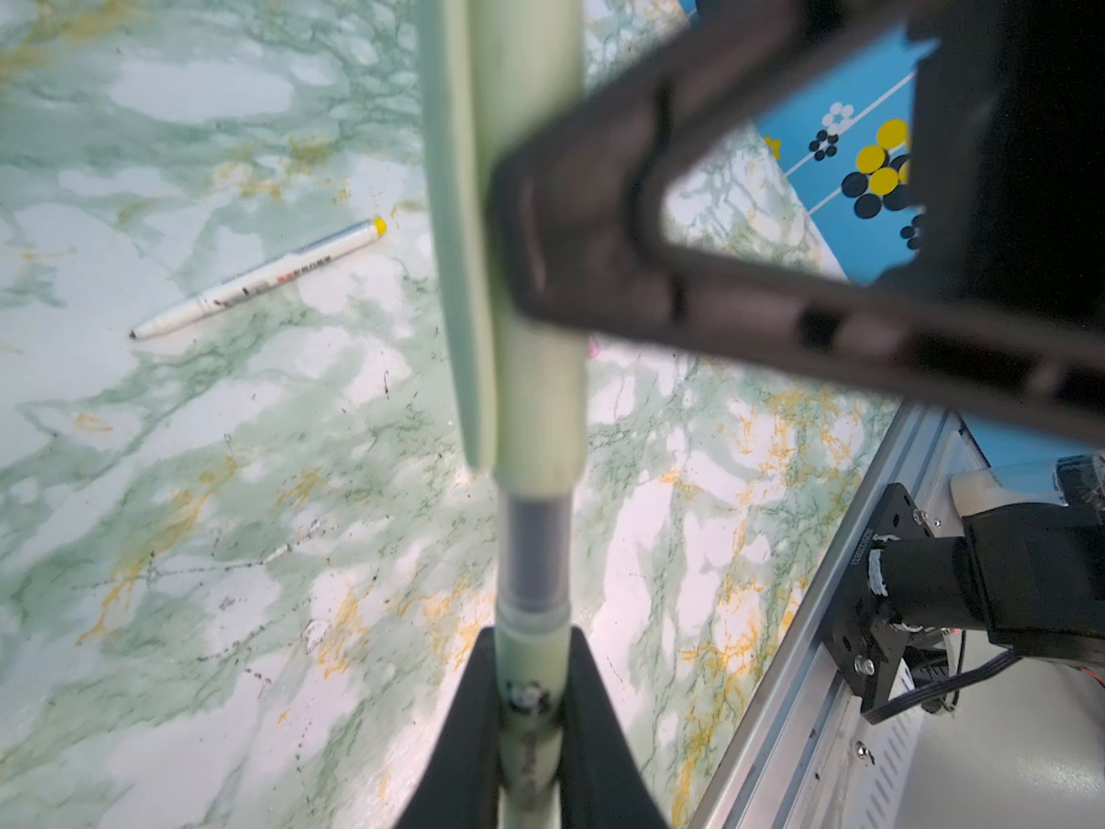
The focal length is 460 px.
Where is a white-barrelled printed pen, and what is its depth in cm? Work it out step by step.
Position in the image: (260, 277)
Edge pixels: (131, 338), (385, 224)
Size in pixels = √((385 − 131)² + (338 − 224)²) = 278 px
Real size ≈ 13.0 cm
Depth = focal length × real size ÷ size in pixels = 460 × 13.0 ÷ 278 = 21.5 cm
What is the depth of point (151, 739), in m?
0.166
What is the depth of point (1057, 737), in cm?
44.9
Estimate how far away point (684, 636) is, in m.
0.286
